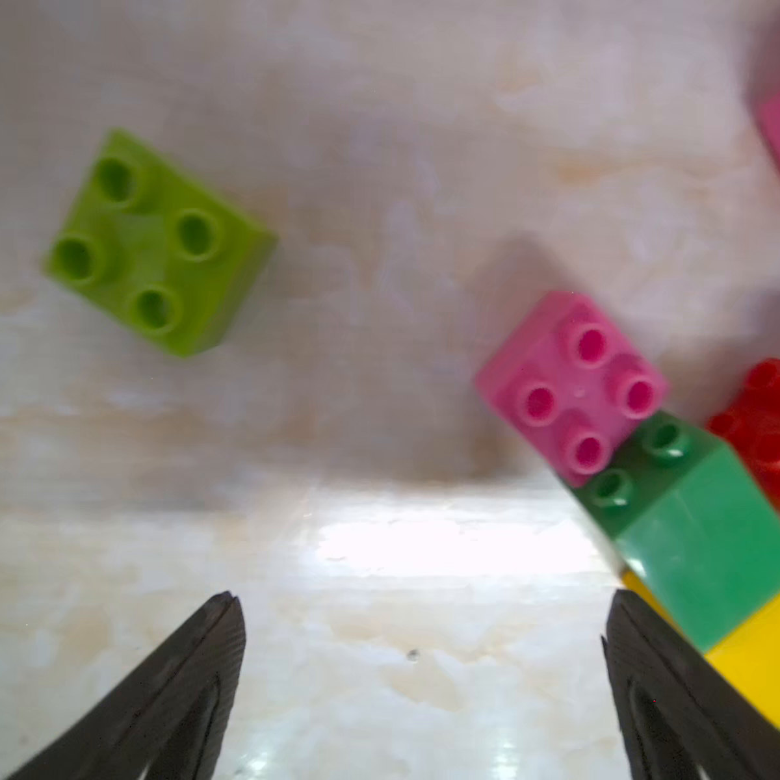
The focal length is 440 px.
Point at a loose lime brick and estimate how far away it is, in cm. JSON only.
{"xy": [156, 243], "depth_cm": 8.5}
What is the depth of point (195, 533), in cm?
12.0
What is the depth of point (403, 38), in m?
0.100
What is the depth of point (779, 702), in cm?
10.8
